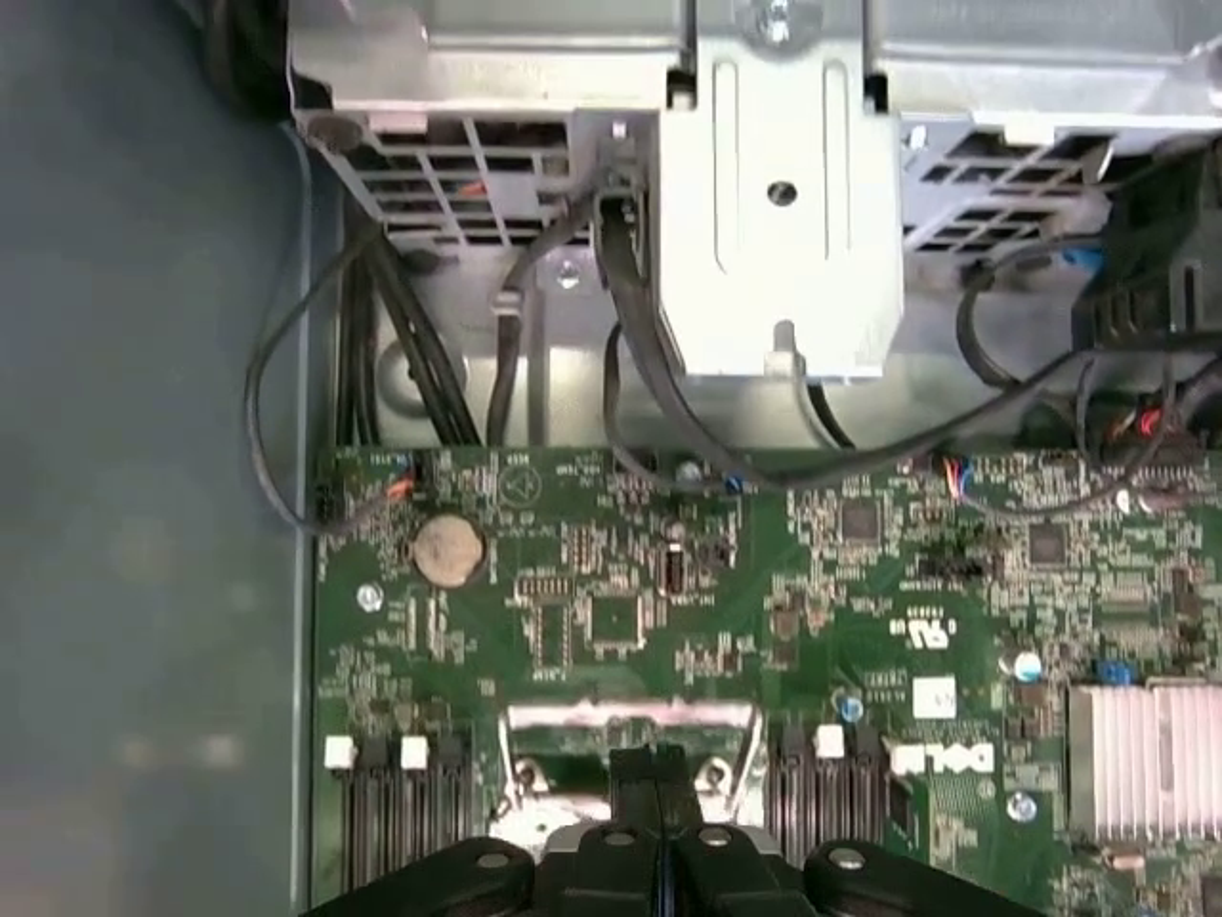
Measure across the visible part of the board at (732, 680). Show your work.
Actual span: about 22.7 cm
Endpoints: (315, 672), (1069, 687)
Span in pixels = sqrt((1069 - 315)^2 + (687 - 672)^2) = 754 px
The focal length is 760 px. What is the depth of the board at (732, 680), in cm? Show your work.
Depth = focal length * actual span / span in pixels = 760 * 22.7 / 754 = 22.9 cm
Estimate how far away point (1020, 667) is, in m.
0.219
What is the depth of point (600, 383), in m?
0.242
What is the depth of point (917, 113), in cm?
15.3
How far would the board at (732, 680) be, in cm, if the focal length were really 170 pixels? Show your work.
Depth = focal length * actual span / span in pixels = 170 * 22.7 / 754 = 5.1 cm
